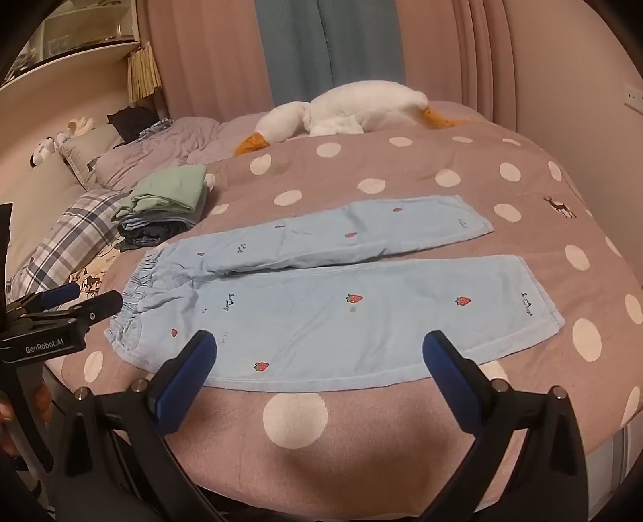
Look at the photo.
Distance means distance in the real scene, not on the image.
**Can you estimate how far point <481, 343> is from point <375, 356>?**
Approx. 125 mm.

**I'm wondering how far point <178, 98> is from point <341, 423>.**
Approx. 1879 mm.

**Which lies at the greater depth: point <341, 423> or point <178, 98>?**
Point <178, 98>.

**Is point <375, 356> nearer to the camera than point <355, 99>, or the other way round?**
Point <375, 356>.

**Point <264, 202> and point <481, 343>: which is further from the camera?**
Point <264, 202>.

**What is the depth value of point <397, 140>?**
Approx. 589 mm.

